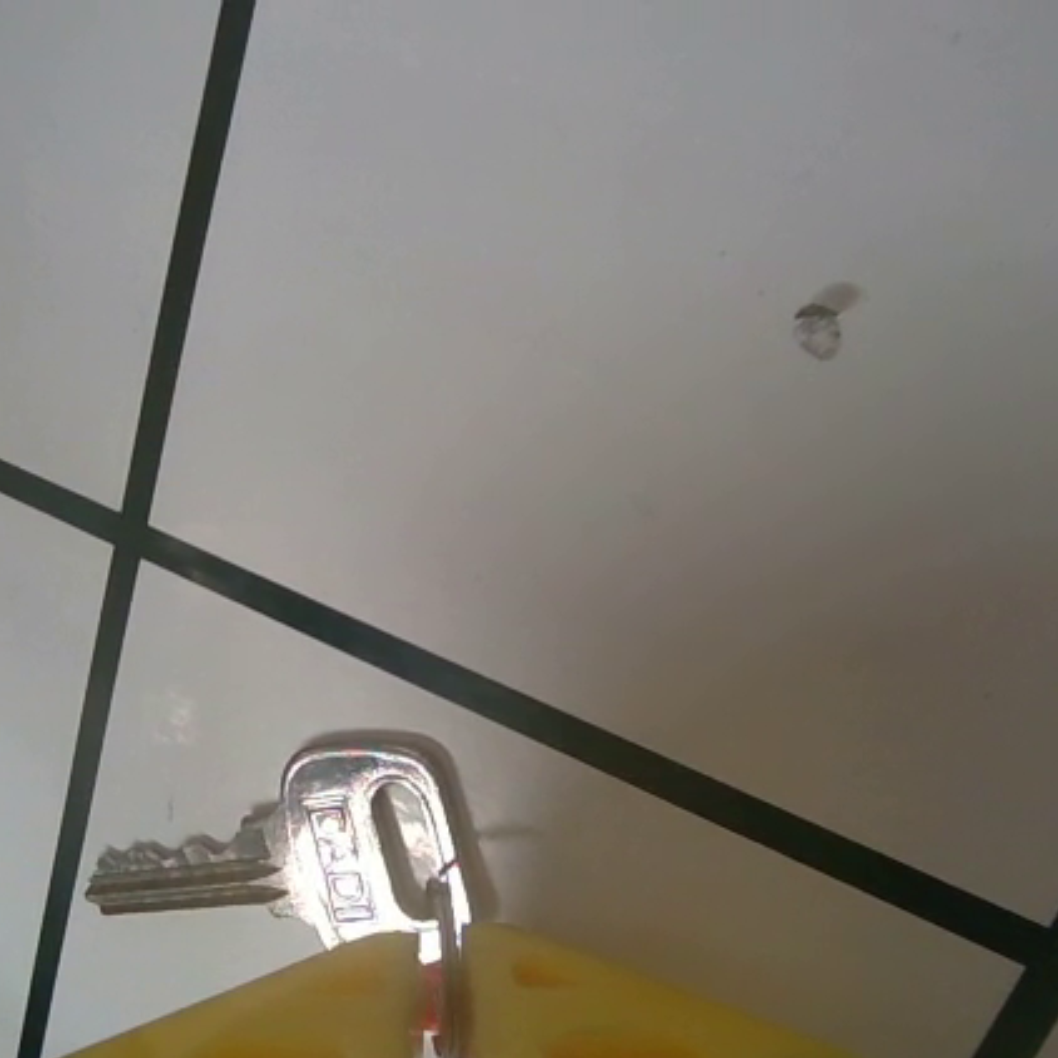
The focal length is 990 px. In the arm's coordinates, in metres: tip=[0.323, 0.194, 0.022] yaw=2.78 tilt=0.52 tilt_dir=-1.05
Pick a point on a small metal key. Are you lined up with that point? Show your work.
Small metal key: pixel (352, 853)
Spot straight below the gripper: (487, 924)
Gap right in the picture ≈ -0.015 m
Gap up in the picture ≈ 0.006 m
Picture right, in the arm's axes = (cos(yaw), sin(yaw)) = (cos(2.78), sin(2.78)) = (-0.935, 0.354)
Picture up, in the arm's axes = (-sin(yaw), cos(yaw)) = (-0.354, -0.935)
Move = gap right * picture right + gap up * picture up = -0.015 * (-0.935, 0.354) + 0.006 * (-0.354, -0.935) = (0.012, -0.011) m
Target = tip + move = (0.323, 0.194) + (0.012, -0.011) = (0.335, 0.183) m
Distance to move = sqrt(0.012^2 + (-0.011)^2) = 0.016 m
Lined up (within 0.02 m)? 0.016 < 0.02, so yes
